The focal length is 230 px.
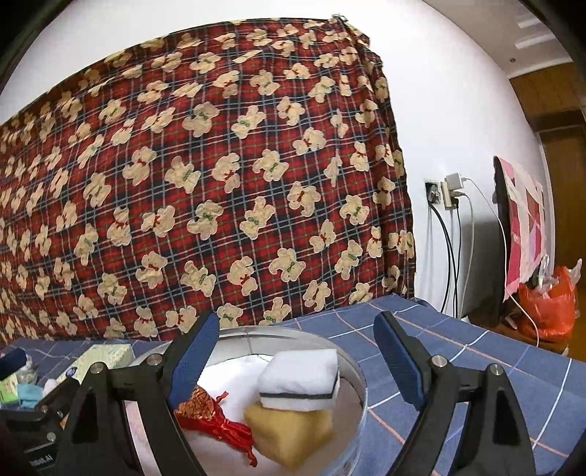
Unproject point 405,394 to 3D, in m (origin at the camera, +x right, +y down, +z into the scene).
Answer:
(0.042, 0.055, 0.066)

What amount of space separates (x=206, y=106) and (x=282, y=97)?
0.18m

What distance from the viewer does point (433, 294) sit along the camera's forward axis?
2.002 ft

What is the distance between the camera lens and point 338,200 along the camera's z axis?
1.615ft

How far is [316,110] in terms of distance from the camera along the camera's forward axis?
17.61 inches

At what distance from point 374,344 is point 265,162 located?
40.1 cm

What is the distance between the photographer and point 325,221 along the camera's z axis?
0.47 meters

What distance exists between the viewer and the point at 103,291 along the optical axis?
33.6cm

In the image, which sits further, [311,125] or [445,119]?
[445,119]

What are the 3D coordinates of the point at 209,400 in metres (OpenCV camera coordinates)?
(-0.083, 0.142, 0.171)

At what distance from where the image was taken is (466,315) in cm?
66.0

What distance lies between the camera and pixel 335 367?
0.454 feet

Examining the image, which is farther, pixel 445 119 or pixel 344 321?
pixel 445 119

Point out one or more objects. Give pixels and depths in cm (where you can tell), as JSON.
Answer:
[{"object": "yellow sponge", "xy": [289, 428], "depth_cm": 11.8}, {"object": "blue checked cloth", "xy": [458, 352], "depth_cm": 24.0}, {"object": "white sponge", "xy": [299, 379], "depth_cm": 13.3}, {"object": "round tin", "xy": [361, 381]}]

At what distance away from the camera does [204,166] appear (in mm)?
391

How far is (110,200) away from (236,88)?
34.8 cm

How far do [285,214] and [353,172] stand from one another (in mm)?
196
